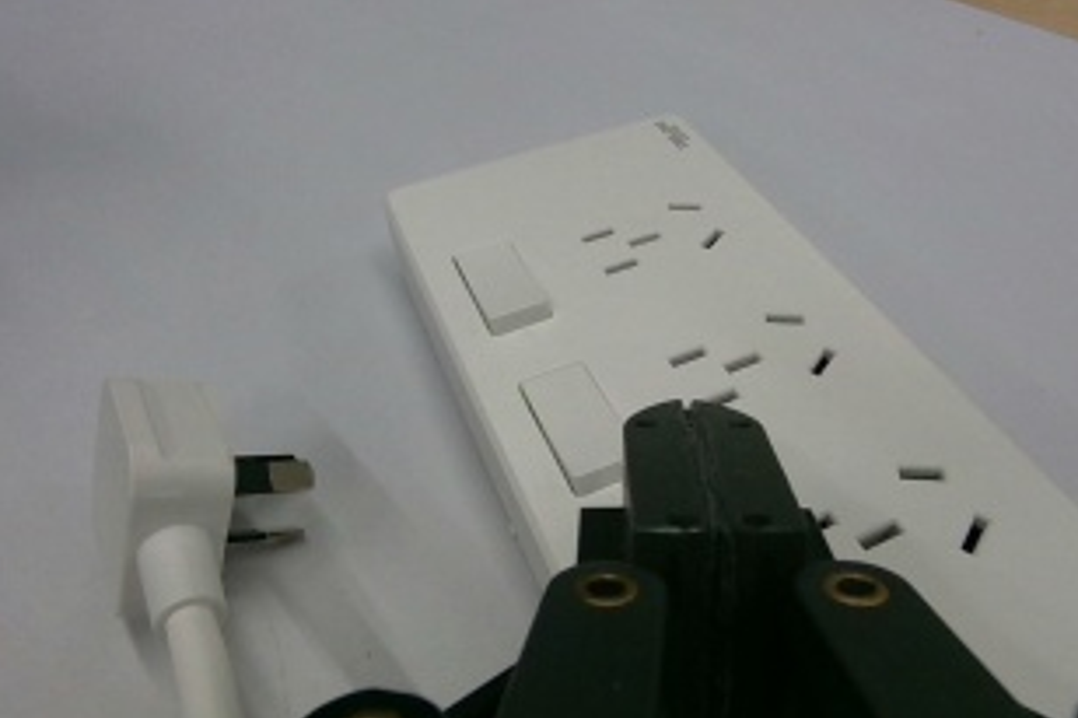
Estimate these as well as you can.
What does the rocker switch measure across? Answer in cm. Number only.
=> 1.4
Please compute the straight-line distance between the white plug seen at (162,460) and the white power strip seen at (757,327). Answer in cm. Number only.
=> 11.1
